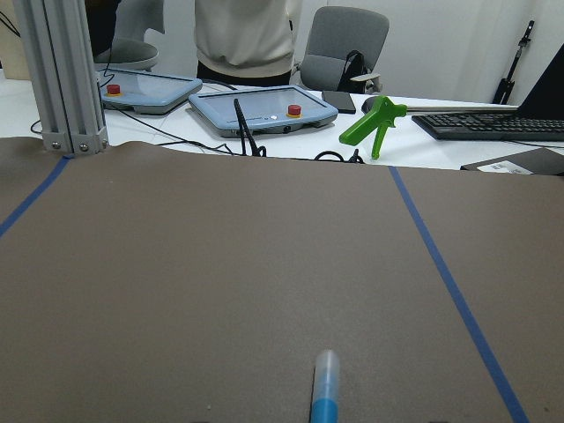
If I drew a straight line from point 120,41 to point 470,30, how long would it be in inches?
~71.9 in
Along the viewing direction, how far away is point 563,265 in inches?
15.2 in from the camera.
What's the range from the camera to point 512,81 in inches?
80.5 in from the camera.
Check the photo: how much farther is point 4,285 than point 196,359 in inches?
That's about 1.6 in.
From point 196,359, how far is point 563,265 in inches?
~13.7 in
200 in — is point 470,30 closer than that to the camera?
Yes
